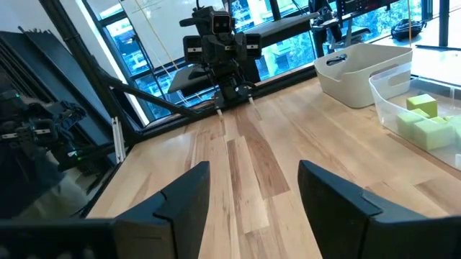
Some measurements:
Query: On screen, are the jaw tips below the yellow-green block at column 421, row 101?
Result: yes
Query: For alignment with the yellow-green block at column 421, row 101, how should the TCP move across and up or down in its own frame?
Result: 28.3 cm to the right and 3.2 cm down
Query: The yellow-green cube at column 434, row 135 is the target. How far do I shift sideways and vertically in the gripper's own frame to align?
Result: 24.3 cm to the right and 5.5 cm down
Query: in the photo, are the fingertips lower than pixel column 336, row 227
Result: no
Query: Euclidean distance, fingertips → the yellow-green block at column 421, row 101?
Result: 38.8 cm
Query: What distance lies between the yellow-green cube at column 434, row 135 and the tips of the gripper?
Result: 30.5 cm
